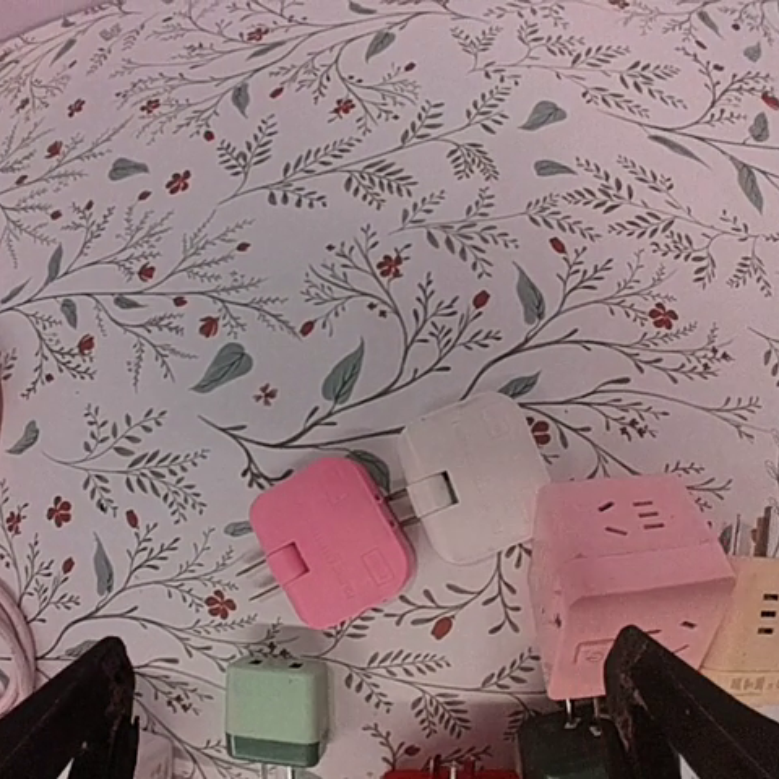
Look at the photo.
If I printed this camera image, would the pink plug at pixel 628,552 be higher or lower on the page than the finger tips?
In the camera image, the pink plug at pixel 628,552 appears higher than the finger tips.

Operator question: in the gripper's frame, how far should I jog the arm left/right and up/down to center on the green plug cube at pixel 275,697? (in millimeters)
The sideways and vertical offset from the gripper's axis to the green plug cube at pixel 275,697 is 37 millimeters left and 113 millimeters down.

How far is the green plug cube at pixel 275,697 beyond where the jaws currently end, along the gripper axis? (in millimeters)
In the gripper's forward direction, the gap from the tips to the green plug cube at pixel 275,697 measures 67 millimeters.

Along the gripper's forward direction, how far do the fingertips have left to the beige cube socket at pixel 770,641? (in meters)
The approach-axis offset between the TCP and the beige cube socket at pixel 770,641 is 0.034 meters.

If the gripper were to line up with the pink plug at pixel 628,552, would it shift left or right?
The pink plug at pixel 628,552 is positioned to the gripper's right.

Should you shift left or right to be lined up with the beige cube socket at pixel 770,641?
In the photo, the beige cube socket at pixel 770,641 is found to the right of the gripper.

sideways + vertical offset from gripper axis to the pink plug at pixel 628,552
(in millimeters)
Aligning the claw with the pink plug at pixel 628,552 in the end effector's frame takes 84 millimeters right and 27 millimeters down.

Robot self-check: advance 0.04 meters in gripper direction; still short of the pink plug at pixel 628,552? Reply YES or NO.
YES

